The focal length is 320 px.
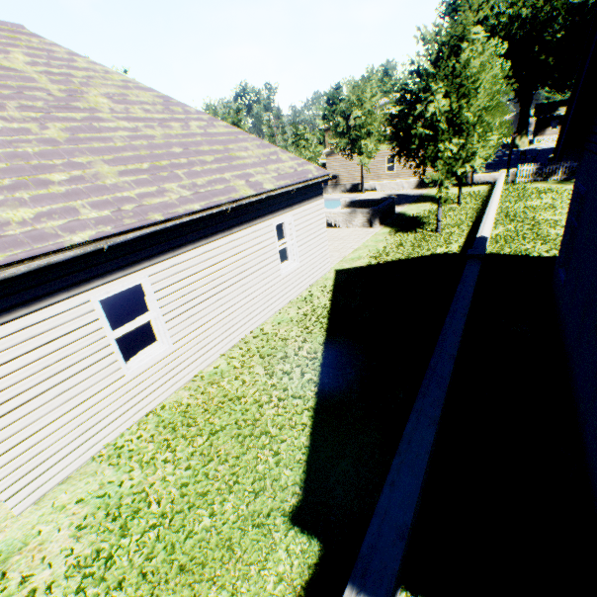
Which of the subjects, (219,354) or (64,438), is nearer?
(64,438)

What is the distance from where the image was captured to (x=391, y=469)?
12.0 ft

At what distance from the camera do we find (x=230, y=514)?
4225mm

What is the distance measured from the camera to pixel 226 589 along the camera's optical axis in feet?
11.4

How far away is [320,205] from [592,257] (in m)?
7.61

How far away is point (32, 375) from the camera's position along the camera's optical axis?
4613 mm

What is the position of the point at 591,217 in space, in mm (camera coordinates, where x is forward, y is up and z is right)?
(5463, 1412, 5144)

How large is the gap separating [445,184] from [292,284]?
7948 mm

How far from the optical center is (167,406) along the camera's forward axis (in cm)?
638

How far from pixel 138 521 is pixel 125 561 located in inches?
18.8

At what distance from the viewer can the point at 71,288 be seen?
4904mm

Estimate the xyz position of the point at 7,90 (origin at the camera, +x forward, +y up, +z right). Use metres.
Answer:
(6.14, 3.95, -5.53)

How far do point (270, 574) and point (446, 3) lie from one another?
7895 centimetres

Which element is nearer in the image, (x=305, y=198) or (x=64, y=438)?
(x=64, y=438)

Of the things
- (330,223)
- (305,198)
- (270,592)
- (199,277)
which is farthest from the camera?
(330,223)

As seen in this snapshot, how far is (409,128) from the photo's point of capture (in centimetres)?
1325

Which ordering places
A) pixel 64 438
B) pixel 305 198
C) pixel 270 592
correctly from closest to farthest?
pixel 270 592 → pixel 64 438 → pixel 305 198

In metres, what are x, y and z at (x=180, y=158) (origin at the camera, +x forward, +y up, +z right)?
(7.27, 3.18, -2.69)

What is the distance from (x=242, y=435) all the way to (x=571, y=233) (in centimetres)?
842

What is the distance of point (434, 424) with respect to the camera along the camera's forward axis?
13.6ft

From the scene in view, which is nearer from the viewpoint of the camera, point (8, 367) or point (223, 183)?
point (8, 367)

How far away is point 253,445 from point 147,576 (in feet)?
6.54

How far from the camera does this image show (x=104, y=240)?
505 cm
